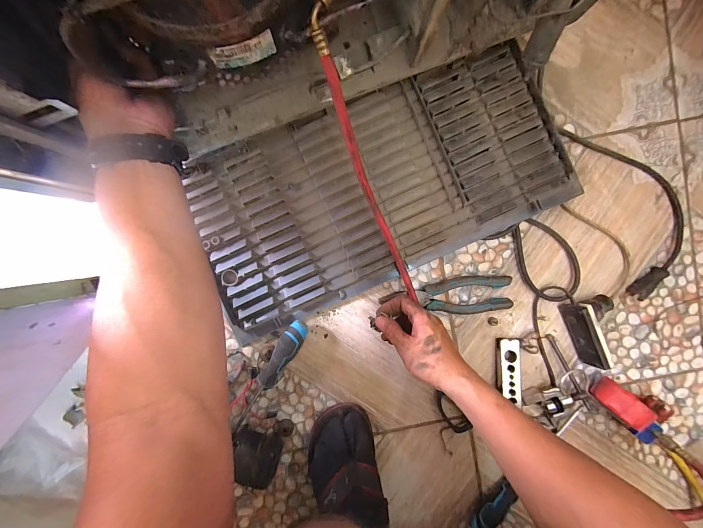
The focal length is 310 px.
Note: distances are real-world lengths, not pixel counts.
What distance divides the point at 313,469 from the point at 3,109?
52.5 centimetres

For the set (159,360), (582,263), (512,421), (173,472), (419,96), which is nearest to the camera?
(173,472)

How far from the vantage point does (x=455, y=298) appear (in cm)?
49.1

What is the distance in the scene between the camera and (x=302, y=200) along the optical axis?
459 mm

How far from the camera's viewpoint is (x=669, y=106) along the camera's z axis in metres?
0.48

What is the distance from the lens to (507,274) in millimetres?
491

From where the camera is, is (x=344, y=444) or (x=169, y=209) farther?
(x=344, y=444)

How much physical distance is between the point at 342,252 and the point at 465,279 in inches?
7.65

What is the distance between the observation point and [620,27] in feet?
1.55

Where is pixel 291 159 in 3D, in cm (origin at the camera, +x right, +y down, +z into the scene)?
(-8.7, -15.2, 45.5)

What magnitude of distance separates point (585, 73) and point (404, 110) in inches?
11.27

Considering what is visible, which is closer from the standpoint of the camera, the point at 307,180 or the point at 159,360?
the point at 159,360

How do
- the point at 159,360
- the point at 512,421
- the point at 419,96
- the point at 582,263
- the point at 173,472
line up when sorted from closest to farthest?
1. the point at 173,472
2. the point at 159,360
3. the point at 512,421
4. the point at 419,96
5. the point at 582,263

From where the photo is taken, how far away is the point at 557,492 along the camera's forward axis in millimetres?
282

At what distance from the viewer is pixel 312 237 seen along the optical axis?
0.46 m

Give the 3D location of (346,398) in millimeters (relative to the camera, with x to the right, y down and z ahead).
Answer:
(-8, 215, 501)

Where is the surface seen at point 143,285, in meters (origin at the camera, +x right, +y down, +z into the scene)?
(-0.164, 0.017, 0.246)

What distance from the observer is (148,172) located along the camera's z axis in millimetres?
280

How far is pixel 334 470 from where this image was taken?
1.493 feet

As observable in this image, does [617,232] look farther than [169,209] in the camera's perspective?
Yes

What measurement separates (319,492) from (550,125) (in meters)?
0.63

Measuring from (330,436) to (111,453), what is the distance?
320 millimetres

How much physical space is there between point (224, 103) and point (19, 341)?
0.32m
